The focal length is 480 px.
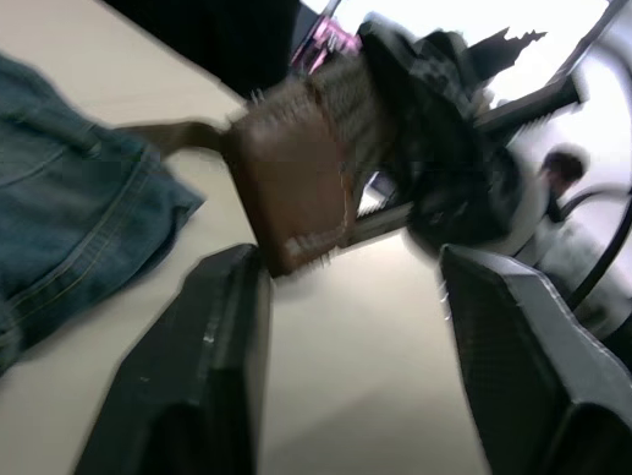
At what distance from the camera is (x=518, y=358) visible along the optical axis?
6.4 centimetres

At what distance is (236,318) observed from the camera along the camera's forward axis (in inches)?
2.63

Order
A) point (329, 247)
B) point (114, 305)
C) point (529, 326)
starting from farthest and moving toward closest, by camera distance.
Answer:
1. point (114, 305)
2. point (329, 247)
3. point (529, 326)

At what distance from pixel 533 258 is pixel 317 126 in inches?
8.06

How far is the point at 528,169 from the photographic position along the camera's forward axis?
0.230m

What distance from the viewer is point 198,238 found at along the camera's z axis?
338 mm

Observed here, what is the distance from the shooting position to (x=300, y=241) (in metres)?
0.096

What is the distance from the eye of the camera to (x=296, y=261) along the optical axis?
96 mm

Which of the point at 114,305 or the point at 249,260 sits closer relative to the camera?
the point at 249,260

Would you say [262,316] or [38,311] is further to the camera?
[38,311]

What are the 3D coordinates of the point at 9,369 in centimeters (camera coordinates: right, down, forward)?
(-11.7, 5.0, 17.9)

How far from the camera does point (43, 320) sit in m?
0.191

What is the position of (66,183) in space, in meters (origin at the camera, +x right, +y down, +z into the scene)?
(-0.144, -0.031, 0.277)

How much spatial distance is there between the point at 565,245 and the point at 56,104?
0.361 m

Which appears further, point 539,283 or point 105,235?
point 105,235

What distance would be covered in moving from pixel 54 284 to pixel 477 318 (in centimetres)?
18.3

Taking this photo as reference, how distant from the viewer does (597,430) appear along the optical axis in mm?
56

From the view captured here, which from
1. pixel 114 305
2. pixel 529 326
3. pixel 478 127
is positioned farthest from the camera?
pixel 114 305

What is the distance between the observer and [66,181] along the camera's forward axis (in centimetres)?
27.8

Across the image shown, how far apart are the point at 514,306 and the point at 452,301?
2.6 centimetres

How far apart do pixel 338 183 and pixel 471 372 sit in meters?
0.047

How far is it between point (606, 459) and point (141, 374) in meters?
0.058

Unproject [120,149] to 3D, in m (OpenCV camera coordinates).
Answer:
(-0.129, -0.057, 0.316)
